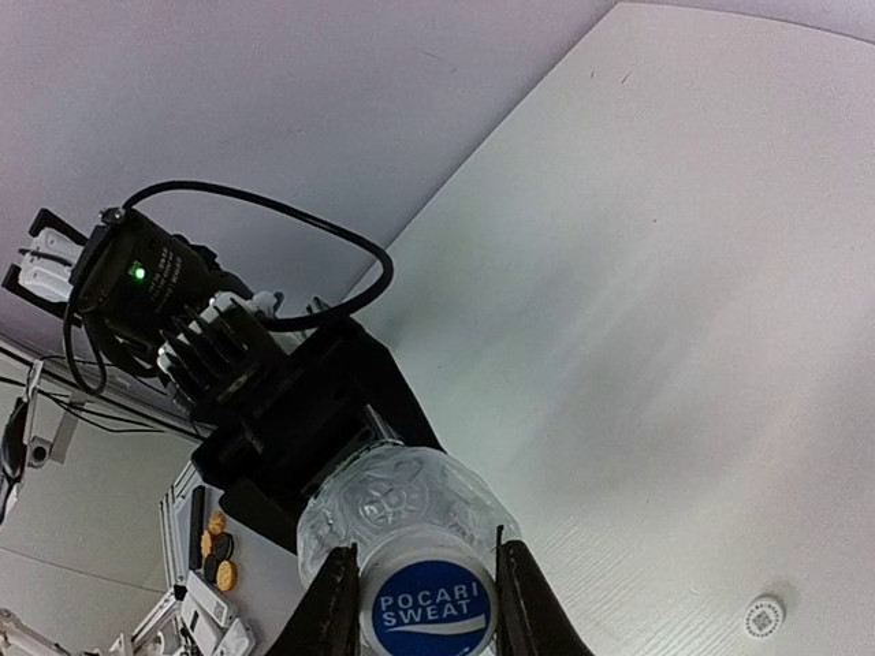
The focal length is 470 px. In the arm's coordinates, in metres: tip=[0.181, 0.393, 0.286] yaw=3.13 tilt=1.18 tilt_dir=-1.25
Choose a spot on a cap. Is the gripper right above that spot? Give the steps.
Cap: pixel (763, 617)
Where the gripper would land: (424, 568)
Error right in the image ≈ 0.062 m
Error up in the image ≈ -0.050 m
Image right, in the arm's axes = (cos(yaw), sin(yaw)) = (cos(3.13), sin(3.13)) = (-1.000, 0.012)
Image up, in the arm's axes = (-sin(yaw), cos(yaw)) = (-0.012, -1.000)
Move = error right · image right + error up · image up = 0.062 · (-1.000, 0.012) + (-0.050) · (-0.012, -1.000) = (-0.061, 0.051) m
New position = tip + move = (0.181, 0.393) + (-0.061, 0.051) = (0.120, 0.444) m
Distance to move = √((-0.061)² + 0.051²) = 0.080 m
Lined up (within 0.02 m)? 0.080 ≥ 0.02, so no
